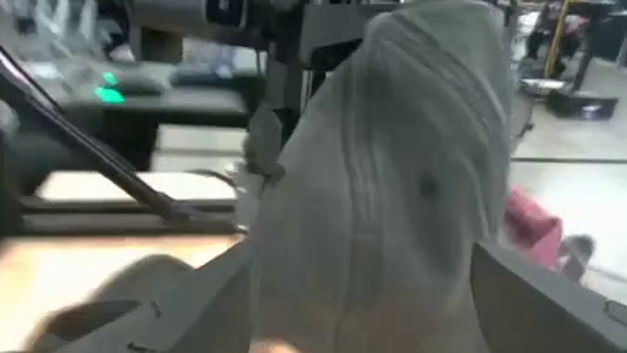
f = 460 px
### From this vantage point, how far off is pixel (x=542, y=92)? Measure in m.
~4.074 metres

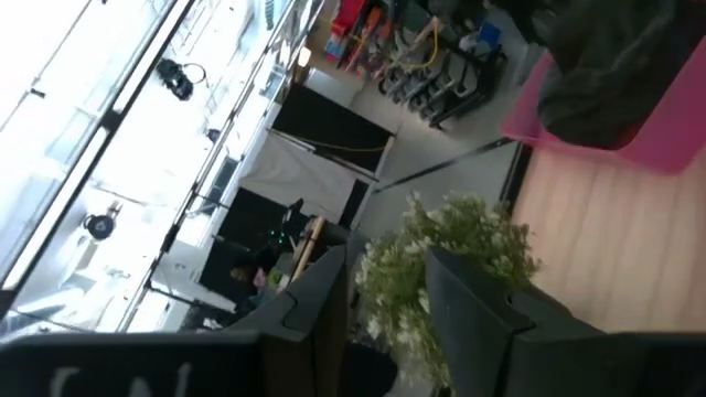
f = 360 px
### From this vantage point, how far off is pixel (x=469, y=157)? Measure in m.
~2.791 metres

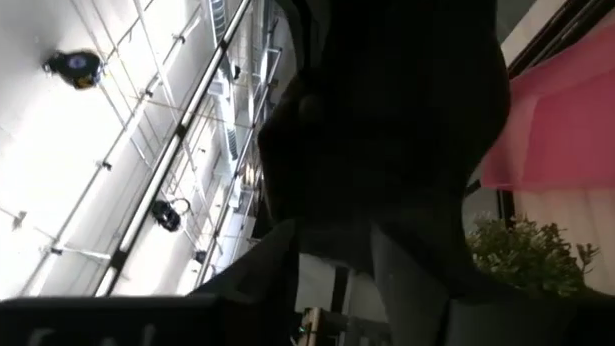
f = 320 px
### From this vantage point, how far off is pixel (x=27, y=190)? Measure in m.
~2.509 metres

